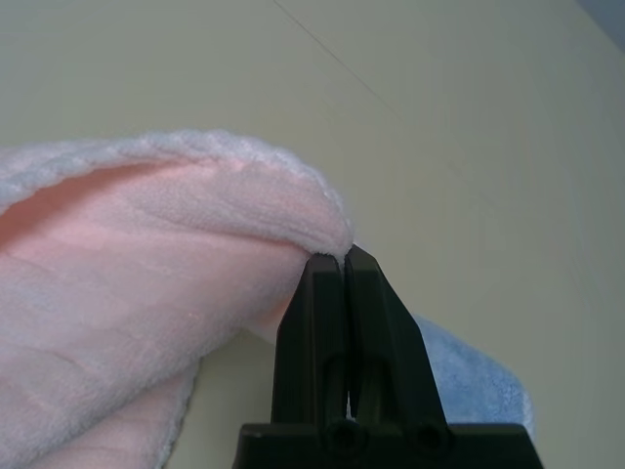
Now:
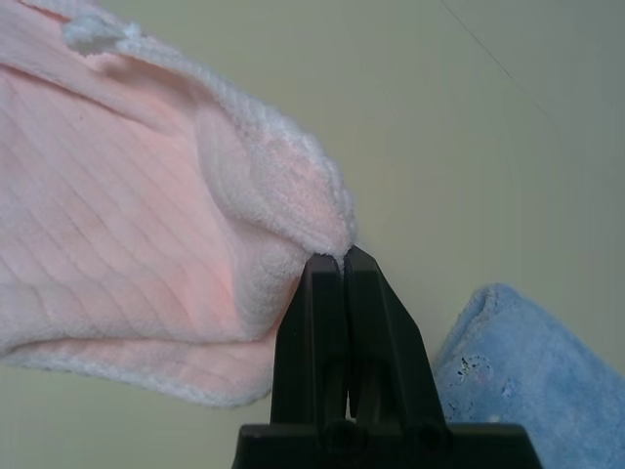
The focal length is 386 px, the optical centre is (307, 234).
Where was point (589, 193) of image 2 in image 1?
[443, 185]
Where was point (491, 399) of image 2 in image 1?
hidden
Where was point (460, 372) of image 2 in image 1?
hidden
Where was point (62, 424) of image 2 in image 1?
out of view
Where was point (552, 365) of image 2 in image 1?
[456, 386]
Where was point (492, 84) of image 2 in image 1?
[335, 84]
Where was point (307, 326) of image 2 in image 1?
on the gripper
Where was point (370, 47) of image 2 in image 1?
[191, 58]
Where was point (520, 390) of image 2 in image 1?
hidden
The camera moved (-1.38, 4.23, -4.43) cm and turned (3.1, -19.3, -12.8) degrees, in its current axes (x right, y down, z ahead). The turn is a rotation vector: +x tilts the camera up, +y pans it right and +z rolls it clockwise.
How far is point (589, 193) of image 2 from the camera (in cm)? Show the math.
In image 1: (443, 185)
Lens distortion: small
With the camera's turn undone = (443, 185) rotated by (-3.1, 19.3, 12.8) degrees = (622, 252)
Parallax in y = 252 - 193 = 59 px
Pixels from centre = 252 - 234 = 18 px
Depth = (focal length * move down - pixels from centre * move ahead) / parallax = (386 * 4.23 - 18 * (-4.43)) / 59 = (1632.78 - (-79.74)) / 59 = 1712.52 / 59 = 29.0 cm
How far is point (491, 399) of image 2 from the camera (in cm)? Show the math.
In image 1: hidden, so can't triangulate
Depth ~ 19.1 cm
